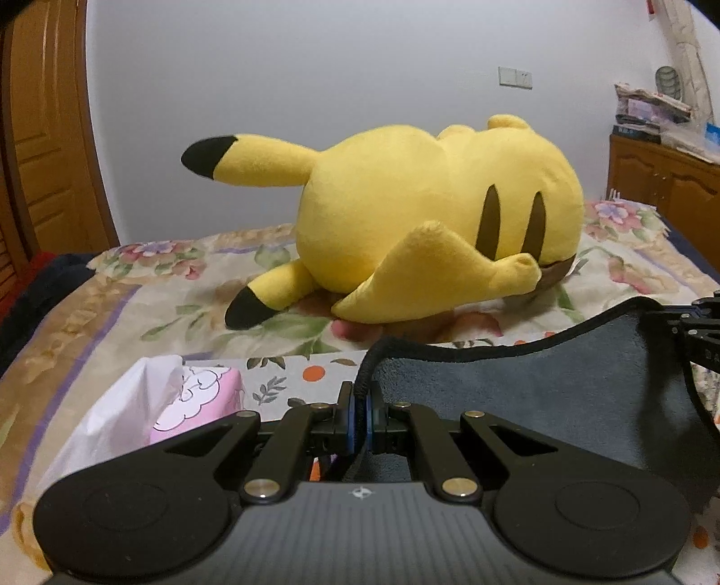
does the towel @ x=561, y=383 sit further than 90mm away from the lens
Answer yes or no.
yes
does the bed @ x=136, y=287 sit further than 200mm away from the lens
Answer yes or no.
yes
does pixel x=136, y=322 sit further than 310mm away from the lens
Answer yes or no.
yes
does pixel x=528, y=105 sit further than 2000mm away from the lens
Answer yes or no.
no
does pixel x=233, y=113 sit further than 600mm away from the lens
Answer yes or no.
yes
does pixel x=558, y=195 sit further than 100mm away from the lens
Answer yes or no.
yes
